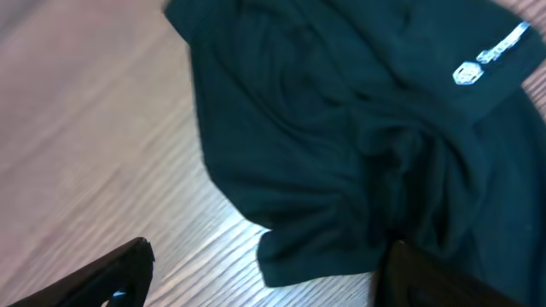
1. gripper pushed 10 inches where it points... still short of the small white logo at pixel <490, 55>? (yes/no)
No
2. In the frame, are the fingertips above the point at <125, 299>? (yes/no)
Yes
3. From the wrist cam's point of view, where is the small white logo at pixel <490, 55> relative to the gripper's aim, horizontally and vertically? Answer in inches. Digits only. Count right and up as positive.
[6.9, 2.0]
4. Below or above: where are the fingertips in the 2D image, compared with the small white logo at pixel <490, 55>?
Below
